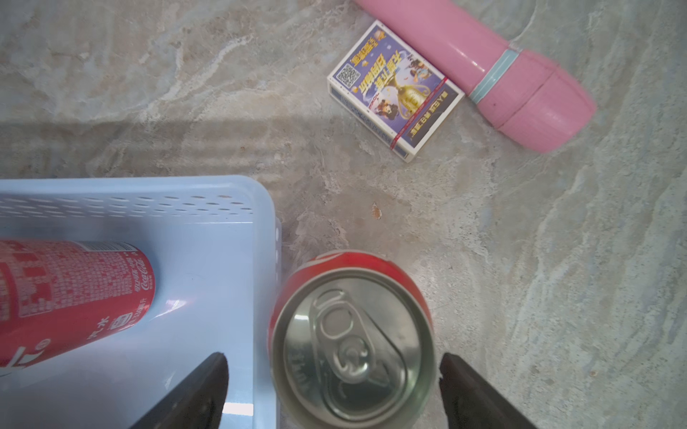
**how far should the hand go to the side and up or down to be in front of the can near (351,334)
[centimetres] Round it.**
Right: 1 cm / up: 2 cm

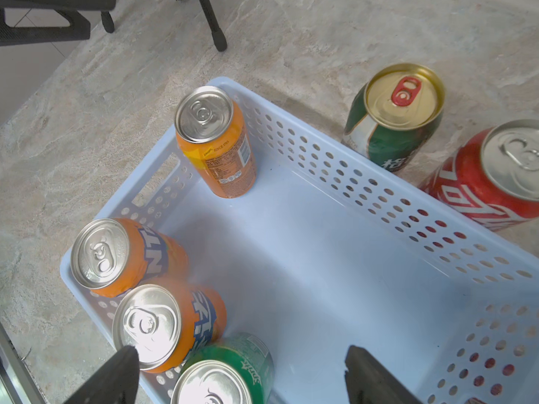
**how far should the hand go to the side and up or down to be in front of the orange can near (211,129)
[centimetres] Round it.**
Left: 3 cm / up: 5 cm

